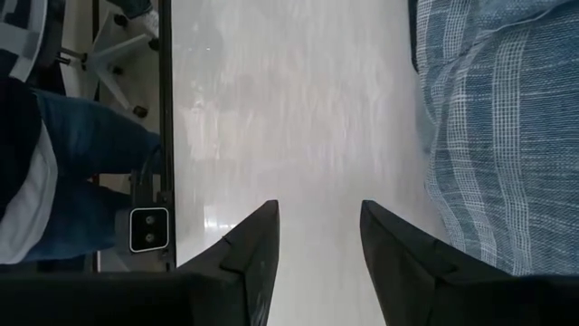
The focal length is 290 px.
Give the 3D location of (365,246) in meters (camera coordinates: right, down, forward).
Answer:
(0.024, 0.027, 0.096)

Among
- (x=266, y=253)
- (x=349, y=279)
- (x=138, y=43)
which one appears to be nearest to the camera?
(x=266, y=253)

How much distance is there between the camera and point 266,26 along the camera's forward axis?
0.294m

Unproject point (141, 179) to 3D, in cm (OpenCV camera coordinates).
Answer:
(-15.9, 1.5, 30.8)

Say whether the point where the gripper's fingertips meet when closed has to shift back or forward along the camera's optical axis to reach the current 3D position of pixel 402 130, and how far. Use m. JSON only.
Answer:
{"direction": "forward", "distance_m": 0.121}

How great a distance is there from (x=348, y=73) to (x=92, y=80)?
2.096m

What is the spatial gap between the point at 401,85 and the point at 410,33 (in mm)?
42

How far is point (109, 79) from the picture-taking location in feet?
5.358

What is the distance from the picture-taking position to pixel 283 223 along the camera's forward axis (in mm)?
270

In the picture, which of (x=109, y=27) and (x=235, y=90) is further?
(x=109, y=27)

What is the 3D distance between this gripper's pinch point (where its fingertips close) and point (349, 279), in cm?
15.4

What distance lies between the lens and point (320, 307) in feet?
0.813

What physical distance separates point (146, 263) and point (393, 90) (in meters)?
0.287

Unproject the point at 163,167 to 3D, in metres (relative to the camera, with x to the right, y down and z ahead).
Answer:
(-0.147, 0.003, 0.335)

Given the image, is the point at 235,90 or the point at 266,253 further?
the point at 235,90

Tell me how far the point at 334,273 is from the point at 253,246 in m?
0.196

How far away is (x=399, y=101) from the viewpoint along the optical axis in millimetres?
233

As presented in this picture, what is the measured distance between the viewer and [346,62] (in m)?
0.253

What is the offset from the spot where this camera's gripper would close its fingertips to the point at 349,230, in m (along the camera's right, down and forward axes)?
(0.038, 0.036, 0.133)

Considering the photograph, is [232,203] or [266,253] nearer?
[266,253]

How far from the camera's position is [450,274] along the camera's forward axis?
0.057 m

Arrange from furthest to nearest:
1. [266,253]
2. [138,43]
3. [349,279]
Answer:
1. [138,43]
2. [349,279]
3. [266,253]

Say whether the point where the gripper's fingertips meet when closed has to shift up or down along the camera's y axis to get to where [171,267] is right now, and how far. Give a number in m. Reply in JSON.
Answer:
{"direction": "down", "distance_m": 0.093}

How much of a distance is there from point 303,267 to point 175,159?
0.191 meters

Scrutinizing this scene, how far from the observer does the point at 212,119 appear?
0.317m

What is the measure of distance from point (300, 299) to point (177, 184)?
18.4cm

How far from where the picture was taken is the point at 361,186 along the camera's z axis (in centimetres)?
24.1
